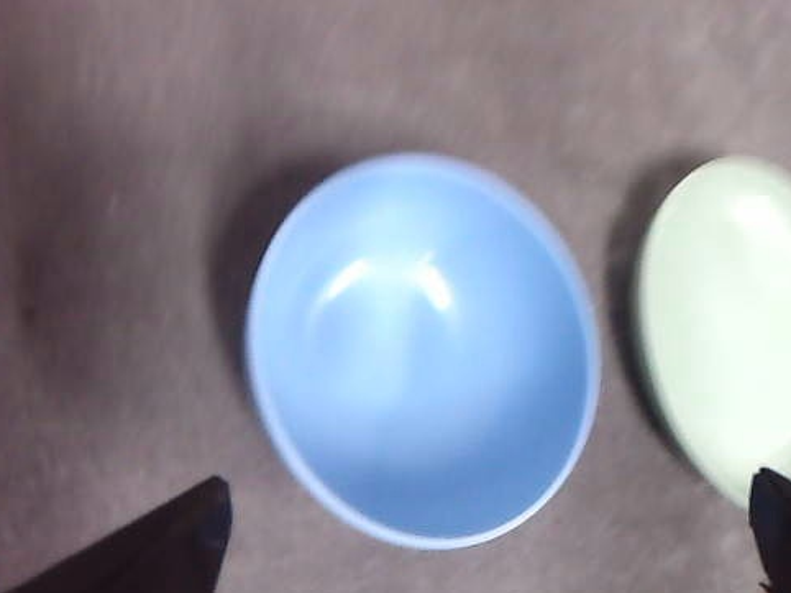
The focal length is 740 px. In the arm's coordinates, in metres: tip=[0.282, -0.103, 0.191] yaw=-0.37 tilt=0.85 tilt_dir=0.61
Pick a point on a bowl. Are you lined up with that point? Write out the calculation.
Bowl: at (424, 347)
Where the gripper would land if it went straight down: (232, 531)
Error right in the picture: about 0.069 m
Error up in the picture: about 0.074 m
Picture right, in the arm's axes = (cos(yaw), sin(yaw)) = (cos(-0.37), sin(-0.37)) = (0.932, -0.362)
Picture up, in the arm's axes = (-sin(yaw), cos(yaw)) = (0.362, 0.932)
Move = error right * picture right + error up * picture up = 0.069 * (0.932, -0.362) + 0.074 * (0.362, 0.932) = (0.091, 0.044) m
New position = tip + move = (0.282, -0.103) + (0.091, 0.044) = (0.373, -0.059) m
Length of the move = sqrt(0.091^2 + 0.044^2) = 0.101 m
Lined up (within 0.02 m)? 0.101 >= 0.02, so no
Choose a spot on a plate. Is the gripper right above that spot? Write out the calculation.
Plate: at (760, 329)
Where the gripper would land if it went straight down: (232, 531)
Error right in the picture: about 0.291 m
Error up in the picture: about 0.116 m
Picture right, in the arm's axes = (cos(yaw), sin(yaw)) = (cos(-0.37), sin(-0.37)) = (0.932, -0.362)
Picture up, in the arm's axes = (-sin(yaw), cos(yaw)) = (0.362, 0.932)
Move = error right * picture right + error up * picture up = 0.291 * (0.932, -0.362) + 0.116 * (0.362, 0.932) = (0.313, 0.003) m
New position = tip + move = (0.282, -0.103) + (0.313, 0.003) = (0.595, -0.100) m
Length of the move = sqrt(0.313^2 + 0.003^2) = 0.313 m
Lined up (within 0.02 m)? 0.313 >= 0.02, so no
